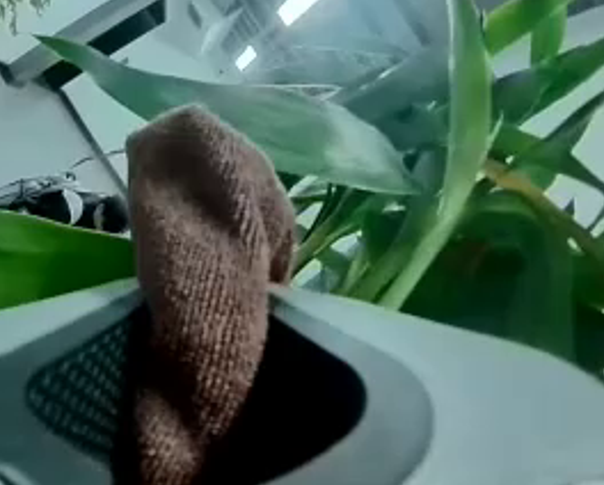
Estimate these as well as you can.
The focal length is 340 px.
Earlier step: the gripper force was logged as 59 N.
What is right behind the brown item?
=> A leafy green plant
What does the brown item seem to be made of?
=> Knitted fabric
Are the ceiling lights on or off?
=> On
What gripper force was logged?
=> The logged gripper force was 59 N.
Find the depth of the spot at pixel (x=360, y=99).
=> 22.2 cm.
